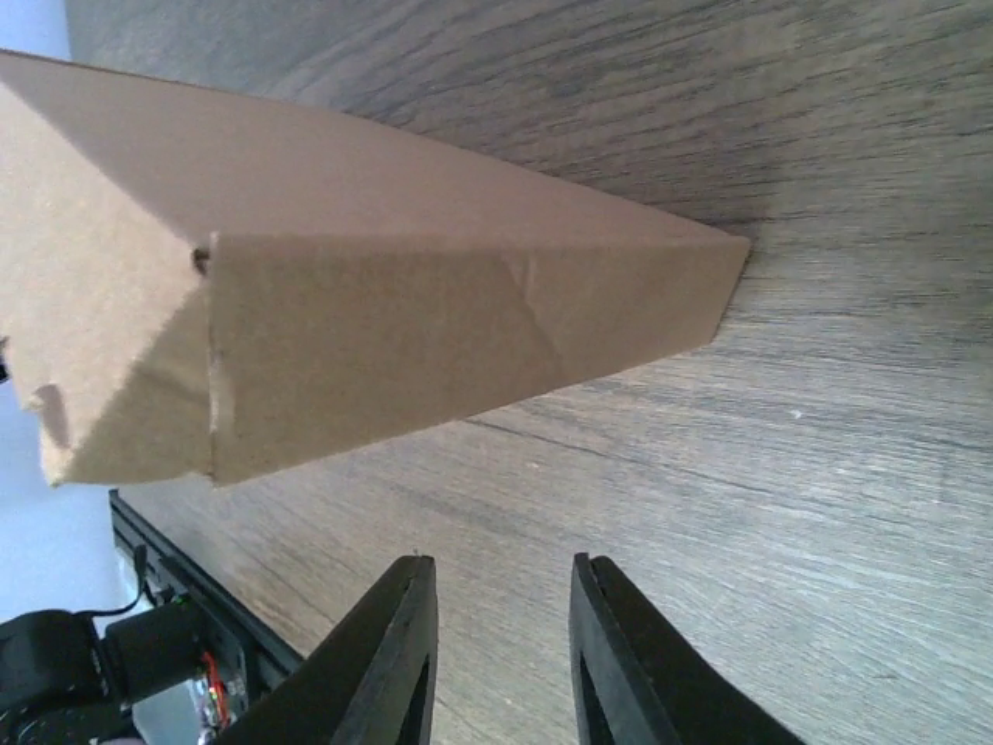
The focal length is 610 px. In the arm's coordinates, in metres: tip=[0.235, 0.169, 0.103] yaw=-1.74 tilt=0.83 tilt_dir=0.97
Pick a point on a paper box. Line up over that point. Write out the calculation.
Paper box: at (250, 286)
Where the gripper would land: (750, 471)
Error right in the image ≈ -0.003 m
Error up in the image ≈ 0.047 m
Image right, in the arm's axes = (cos(yaw), sin(yaw)) = (cos(-1.74), sin(-1.74)) = (-0.168, -0.986)
Image up, in the arm's axes = (-sin(yaw), cos(yaw)) = (0.986, -0.168)
Move = error right × image right + error up × image up = -0.003 × (-0.168, -0.986) + 0.047 × (0.986, -0.168) = (0.047, -0.005) m
Target = tip + move = (0.235, 0.169) + (0.047, -0.005) = (0.282, 0.164) m
Length of the move = √(0.047² + (-0.005)²) = 0.047 m
Lined up to begin with (within 0.02 m)? 0.047 ≥ 0.02, so no
